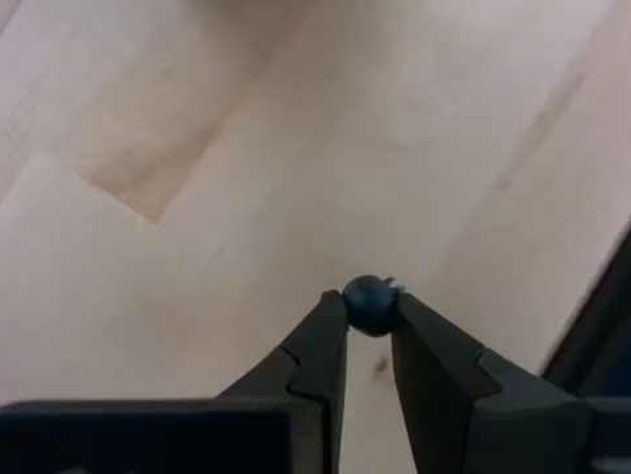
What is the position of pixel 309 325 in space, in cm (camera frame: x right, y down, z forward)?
(-0.1, 1.8, 8.4)

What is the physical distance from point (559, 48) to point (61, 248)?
18.8 centimetres

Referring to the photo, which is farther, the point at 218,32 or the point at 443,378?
the point at 218,32

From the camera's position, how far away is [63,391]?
0.466ft

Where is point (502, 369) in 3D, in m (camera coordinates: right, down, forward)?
(0.029, 0.021, 0.065)

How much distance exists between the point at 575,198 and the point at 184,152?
0.140m

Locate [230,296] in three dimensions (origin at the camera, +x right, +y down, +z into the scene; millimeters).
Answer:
(-28, 20, 145)

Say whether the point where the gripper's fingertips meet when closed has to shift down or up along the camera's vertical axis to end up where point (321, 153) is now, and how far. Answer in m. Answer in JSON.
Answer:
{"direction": "up", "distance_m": 0.049}

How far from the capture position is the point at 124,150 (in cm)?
14.3

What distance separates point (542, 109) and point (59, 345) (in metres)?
0.186

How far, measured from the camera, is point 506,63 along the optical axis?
0.151 metres

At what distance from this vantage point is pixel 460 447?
0.202 ft

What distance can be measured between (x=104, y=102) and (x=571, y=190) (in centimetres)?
16.6

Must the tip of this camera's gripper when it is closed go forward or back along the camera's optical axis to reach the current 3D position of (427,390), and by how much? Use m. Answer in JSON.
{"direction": "back", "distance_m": 0.034}

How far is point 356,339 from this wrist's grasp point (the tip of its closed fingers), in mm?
41

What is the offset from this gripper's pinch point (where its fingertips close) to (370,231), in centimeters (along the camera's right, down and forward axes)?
(0.3, -2.2, 3.8)

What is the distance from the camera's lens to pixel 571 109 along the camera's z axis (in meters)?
0.152

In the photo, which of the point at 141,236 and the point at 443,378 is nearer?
the point at 443,378

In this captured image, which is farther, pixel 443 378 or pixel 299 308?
pixel 299 308

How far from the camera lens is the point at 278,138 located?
146 millimetres

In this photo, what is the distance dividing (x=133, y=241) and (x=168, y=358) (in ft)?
0.133

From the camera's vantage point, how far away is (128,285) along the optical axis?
0.470ft

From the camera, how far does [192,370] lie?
14.4 cm

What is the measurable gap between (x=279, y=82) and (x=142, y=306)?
8.8 cm

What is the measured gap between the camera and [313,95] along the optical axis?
14.6 centimetres
